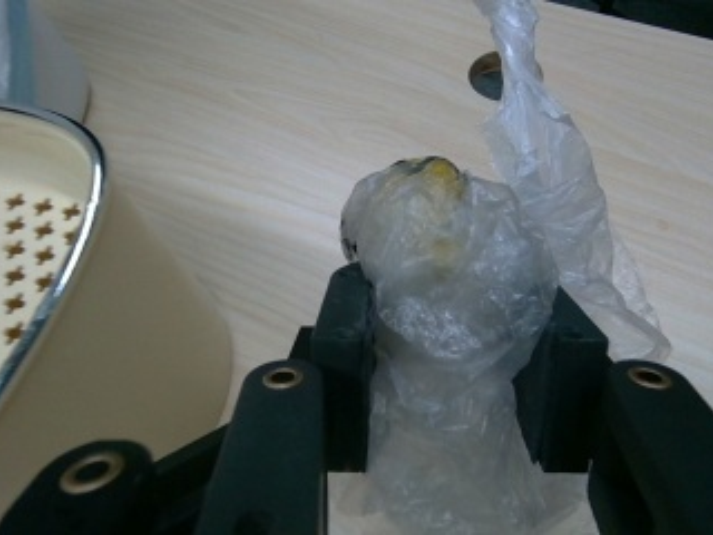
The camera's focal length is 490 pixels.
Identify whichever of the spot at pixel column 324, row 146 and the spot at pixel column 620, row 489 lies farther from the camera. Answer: spot at pixel column 324, row 146
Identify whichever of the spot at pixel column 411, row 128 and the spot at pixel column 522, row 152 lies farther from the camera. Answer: spot at pixel column 411, row 128
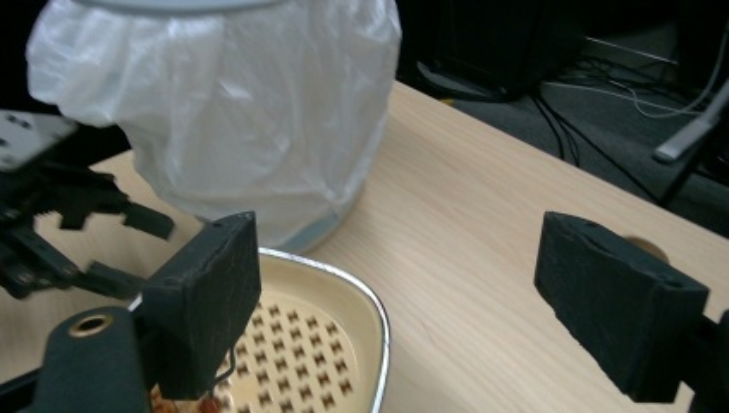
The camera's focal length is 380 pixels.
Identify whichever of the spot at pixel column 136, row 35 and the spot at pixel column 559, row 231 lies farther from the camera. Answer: spot at pixel column 136, row 35
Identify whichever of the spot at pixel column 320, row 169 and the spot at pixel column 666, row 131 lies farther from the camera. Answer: spot at pixel column 666, row 131
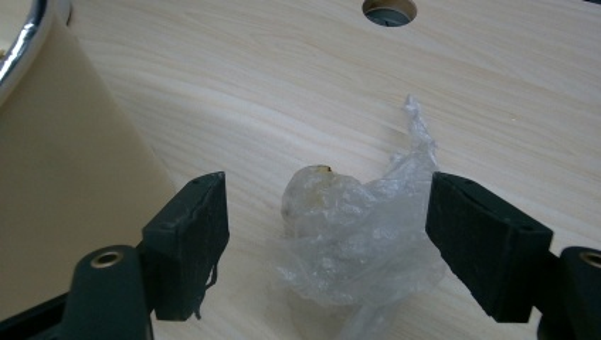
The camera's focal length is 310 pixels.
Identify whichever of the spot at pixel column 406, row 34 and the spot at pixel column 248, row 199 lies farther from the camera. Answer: spot at pixel column 406, row 34
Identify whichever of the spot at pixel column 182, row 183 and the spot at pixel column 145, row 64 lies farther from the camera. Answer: spot at pixel column 145, row 64
